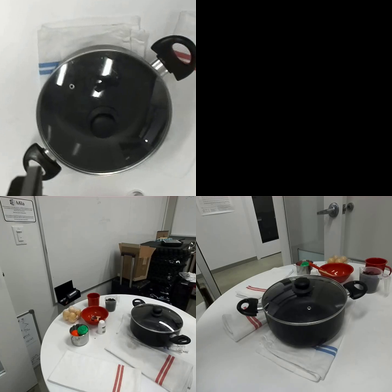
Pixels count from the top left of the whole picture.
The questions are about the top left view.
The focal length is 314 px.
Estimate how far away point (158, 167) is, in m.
0.754
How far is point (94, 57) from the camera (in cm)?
54.9
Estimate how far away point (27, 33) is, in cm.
64.9
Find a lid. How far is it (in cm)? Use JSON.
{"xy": [71, 116], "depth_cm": 59.7}
